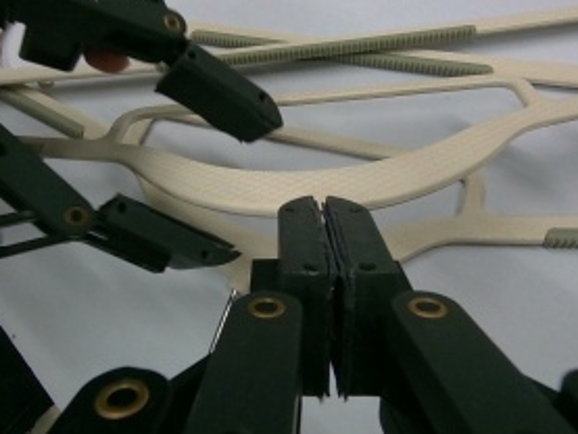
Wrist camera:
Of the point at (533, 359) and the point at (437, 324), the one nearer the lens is the point at (437, 324).
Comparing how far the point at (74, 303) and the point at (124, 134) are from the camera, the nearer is the point at (74, 303).
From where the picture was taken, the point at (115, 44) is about 5.4 inches away.
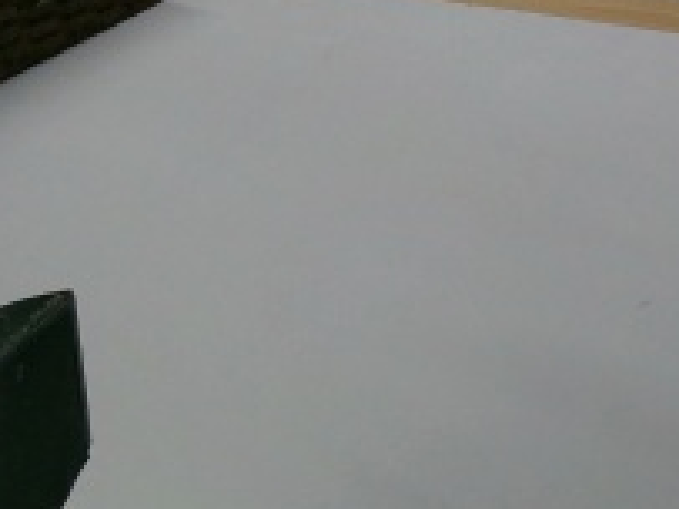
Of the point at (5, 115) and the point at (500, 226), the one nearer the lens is the point at (500, 226).
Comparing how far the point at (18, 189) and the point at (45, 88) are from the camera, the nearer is the point at (18, 189).
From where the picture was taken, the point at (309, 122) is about 15.4 inches away.
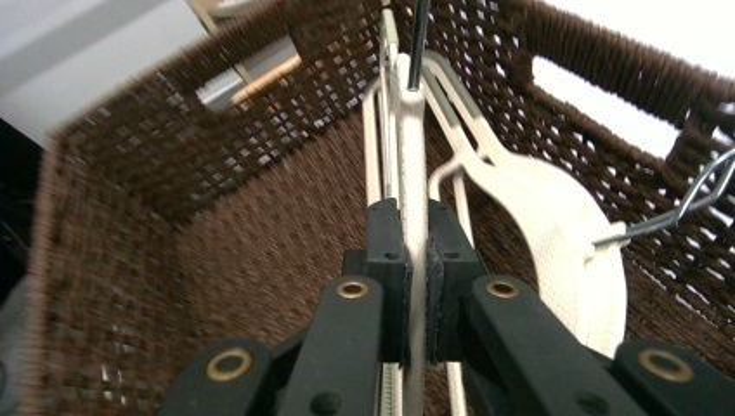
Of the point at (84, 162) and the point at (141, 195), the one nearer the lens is the point at (84, 162).
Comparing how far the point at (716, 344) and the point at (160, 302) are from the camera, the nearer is the point at (716, 344).
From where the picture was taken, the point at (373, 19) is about 11.5 inches away.
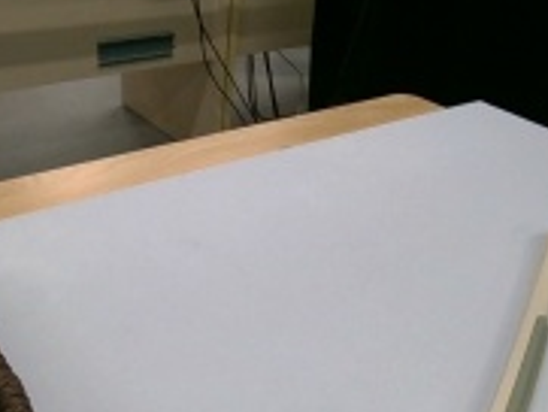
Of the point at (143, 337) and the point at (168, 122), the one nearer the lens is the point at (143, 337).
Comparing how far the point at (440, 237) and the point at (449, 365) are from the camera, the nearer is the point at (449, 365).
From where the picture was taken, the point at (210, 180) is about 21.1 inches away.
